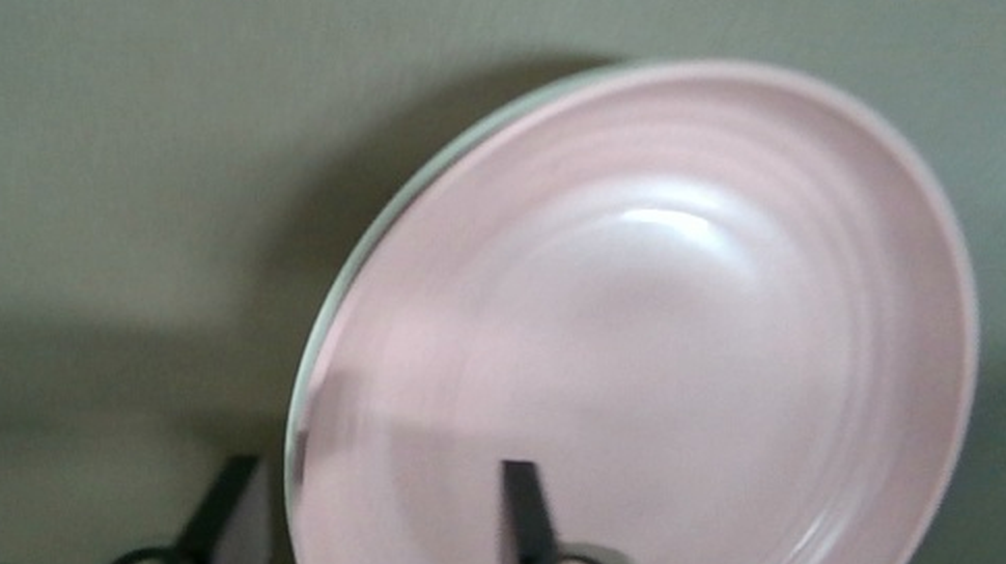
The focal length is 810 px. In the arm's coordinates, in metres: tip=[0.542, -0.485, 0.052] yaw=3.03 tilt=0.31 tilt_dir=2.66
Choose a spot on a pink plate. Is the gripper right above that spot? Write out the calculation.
Pink plate: pixel (675, 363)
Where the gripper would land: (350, 459)
Offset right in the picture ≈ 0.096 m
Offset up in the picture ≈ 0.009 m
Picture right, in the arm's axes = (cos(yaw), sin(yaw)) = (cos(3.03), sin(3.03)) = (-0.994, 0.111)
Picture up, in the arm's axes = (-sin(yaw), cos(yaw)) = (-0.111, -0.994)
Move = offset right × picture right + offset up × picture up = 0.096 × (-0.994, 0.111) + 0.009 × (-0.111, -0.994) = (-0.096, 0.002) m
New position = tip + move = (0.542, -0.485) + (-0.096, 0.002) = (0.446, -0.483) m
Distance to move = √((-0.096)² + 0.002²) = 0.096 m
Lined up (within 0.02 m)? 0.096 ≥ 0.02, so no
